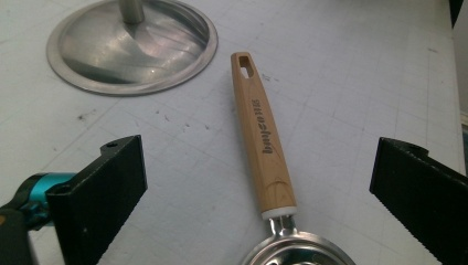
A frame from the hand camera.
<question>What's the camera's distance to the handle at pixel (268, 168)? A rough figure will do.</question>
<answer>14cm</answer>
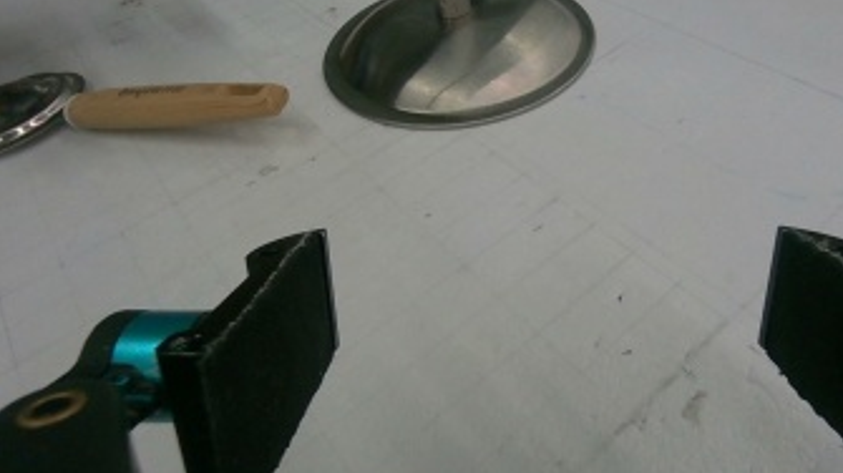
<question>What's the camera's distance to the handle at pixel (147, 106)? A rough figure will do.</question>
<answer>26cm</answer>
